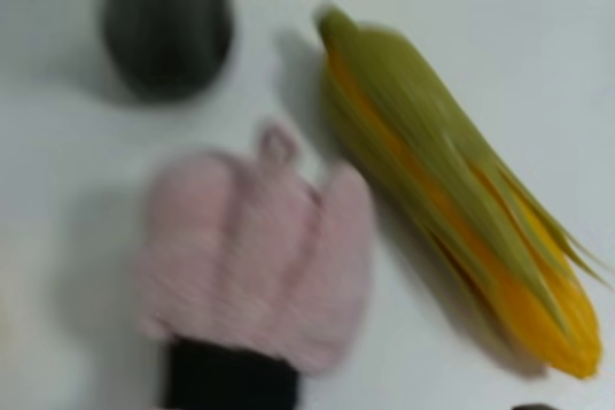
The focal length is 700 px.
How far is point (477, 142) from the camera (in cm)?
29.5
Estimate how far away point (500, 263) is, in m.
0.29
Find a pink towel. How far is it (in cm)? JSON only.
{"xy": [256, 258], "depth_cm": 25.7}
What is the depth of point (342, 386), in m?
0.30
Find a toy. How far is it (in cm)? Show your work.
Pixel: (389, 108)
Edges: (319, 25), (598, 359)
Size in the image = √((598 - 319)² + (359 - 25)²) = 435 px
Physical size ≈ 18.5 cm
Depth = focal length · physical size / size in the image = 700 · 18.5 / 435 = 29.8 cm
